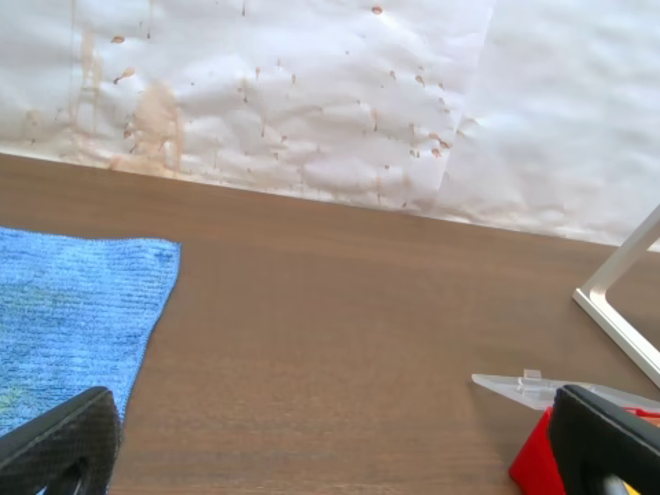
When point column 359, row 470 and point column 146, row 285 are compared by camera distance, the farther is point column 146, row 285.
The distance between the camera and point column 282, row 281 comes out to 44.0 centimeters.
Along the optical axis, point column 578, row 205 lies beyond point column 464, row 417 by 35.7 centimeters.
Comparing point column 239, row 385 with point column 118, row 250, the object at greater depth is point column 118, row 250.
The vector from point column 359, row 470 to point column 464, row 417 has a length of 10.1 centimeters.
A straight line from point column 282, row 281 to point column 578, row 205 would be 51.0 centimeters long.
